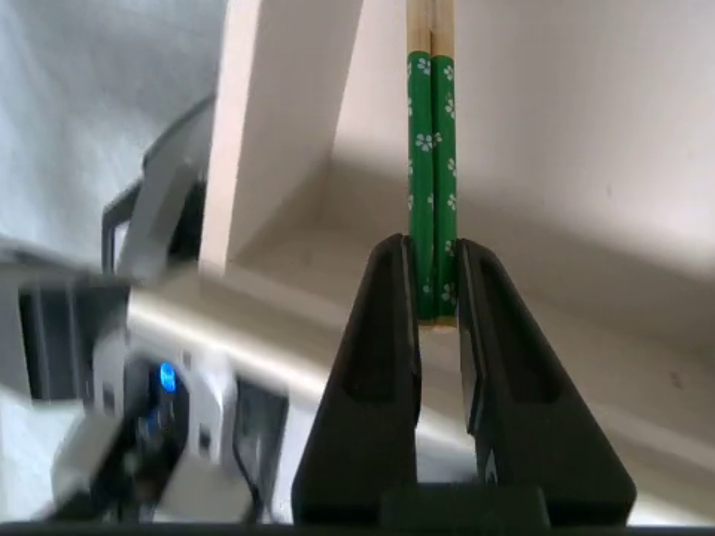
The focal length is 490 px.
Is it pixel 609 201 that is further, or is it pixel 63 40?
pixel 63 40

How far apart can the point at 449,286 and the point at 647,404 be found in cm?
21.9

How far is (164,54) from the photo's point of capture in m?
0.83

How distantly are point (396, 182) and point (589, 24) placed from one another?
17.2 cm

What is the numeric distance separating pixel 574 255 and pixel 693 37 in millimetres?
161

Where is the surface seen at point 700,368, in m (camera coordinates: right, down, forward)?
(0.239, 0.070, 0.317)

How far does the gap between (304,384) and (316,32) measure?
0.22 metres

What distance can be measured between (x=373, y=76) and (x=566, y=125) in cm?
14.8

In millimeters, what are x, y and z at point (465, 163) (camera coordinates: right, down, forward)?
(82, -79, 362)

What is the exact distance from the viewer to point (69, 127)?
3.167 ft

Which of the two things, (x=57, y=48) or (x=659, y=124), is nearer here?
(x=659, y=124)

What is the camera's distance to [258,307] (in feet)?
0.96

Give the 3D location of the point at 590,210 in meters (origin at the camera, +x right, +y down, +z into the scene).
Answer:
(0.172, -0.042, 0.345)

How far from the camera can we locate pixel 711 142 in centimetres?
30.4

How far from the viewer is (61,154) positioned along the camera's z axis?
39.59 inches

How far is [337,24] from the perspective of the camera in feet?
1.11

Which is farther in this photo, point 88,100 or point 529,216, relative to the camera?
point 88,100

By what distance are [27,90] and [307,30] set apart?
0.90 metres

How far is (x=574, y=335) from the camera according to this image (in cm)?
33.5

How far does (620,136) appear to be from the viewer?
0.32m

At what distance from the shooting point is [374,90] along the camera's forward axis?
37.2cm
